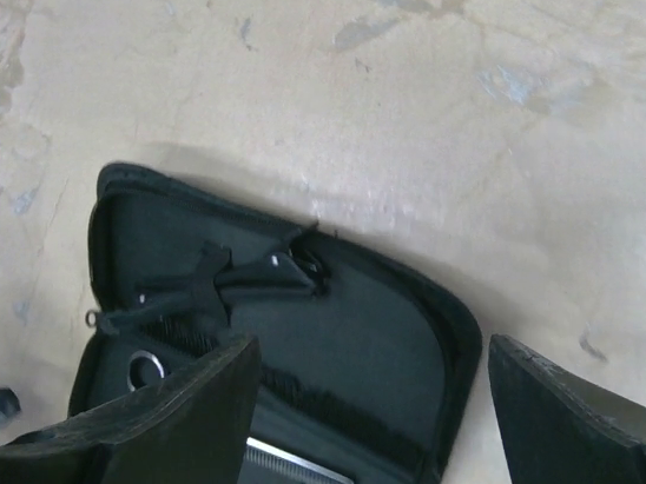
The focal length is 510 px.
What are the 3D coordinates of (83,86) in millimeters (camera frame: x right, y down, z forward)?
(-143, -93, 326)

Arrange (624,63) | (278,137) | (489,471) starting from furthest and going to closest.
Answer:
(278,137) > (489,471) > (624,63)

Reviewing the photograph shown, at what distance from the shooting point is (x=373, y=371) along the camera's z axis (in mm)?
226

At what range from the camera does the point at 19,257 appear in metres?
0.35

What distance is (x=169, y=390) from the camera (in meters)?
0.10

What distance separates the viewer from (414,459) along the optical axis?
0.22 m

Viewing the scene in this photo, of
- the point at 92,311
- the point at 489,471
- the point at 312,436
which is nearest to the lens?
the point at 489,471

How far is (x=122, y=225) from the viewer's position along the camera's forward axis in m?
0.28

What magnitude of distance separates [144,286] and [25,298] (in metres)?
0.12

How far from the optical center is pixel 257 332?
0.25 meters

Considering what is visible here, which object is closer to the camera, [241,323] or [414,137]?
[414,137]

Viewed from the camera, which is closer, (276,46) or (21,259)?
(276,46)

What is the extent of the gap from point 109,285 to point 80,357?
2.61 inches

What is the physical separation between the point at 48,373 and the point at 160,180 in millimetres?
171

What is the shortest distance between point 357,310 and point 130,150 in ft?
0.56

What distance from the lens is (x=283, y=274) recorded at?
0.744ft

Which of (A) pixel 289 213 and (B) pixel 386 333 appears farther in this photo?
(A) pixel 289 213

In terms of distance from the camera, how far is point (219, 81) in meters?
0.28

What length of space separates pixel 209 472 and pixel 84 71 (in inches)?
11.46

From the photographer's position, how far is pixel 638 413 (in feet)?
0.26

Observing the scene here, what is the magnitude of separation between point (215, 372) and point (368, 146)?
0.16 metres

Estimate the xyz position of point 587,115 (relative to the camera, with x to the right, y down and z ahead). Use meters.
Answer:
(0.107, -0.051, 0.197)

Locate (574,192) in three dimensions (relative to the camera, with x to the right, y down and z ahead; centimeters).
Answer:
(10.3, -2.0, 19.9)
